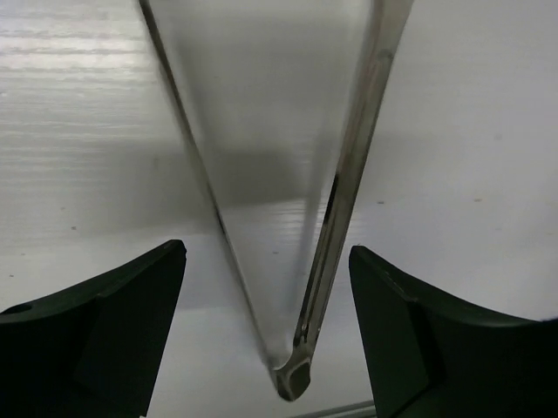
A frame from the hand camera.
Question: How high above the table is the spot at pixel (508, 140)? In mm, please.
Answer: It's 0mm up.

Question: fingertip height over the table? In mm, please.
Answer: The tips are 28mm up.

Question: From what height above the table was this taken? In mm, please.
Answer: The camera is at 157mm.

